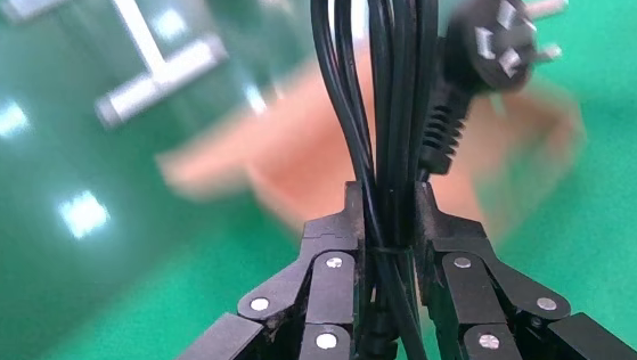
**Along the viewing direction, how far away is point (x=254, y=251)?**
458 mm

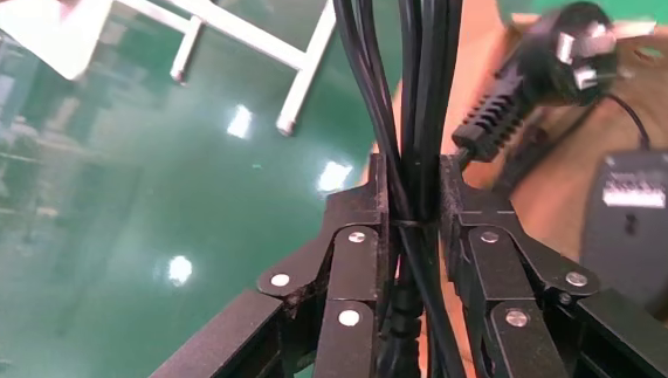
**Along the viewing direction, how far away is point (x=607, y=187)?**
281 mm

